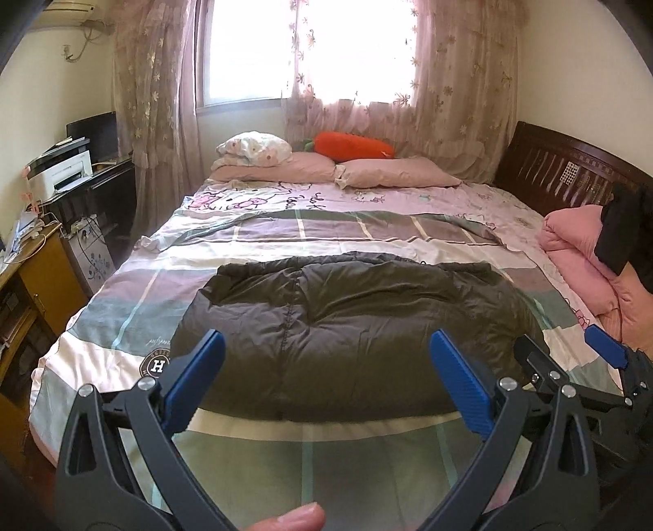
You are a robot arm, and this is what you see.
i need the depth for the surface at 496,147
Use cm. 136.3 cm
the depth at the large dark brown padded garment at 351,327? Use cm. 30.1 cm
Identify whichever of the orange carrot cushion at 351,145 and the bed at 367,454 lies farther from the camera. The orange carrot cushion
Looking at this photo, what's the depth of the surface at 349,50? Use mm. 1077 mm
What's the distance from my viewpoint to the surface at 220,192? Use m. 1.043 m
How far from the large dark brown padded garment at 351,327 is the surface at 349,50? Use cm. 152.1 cm
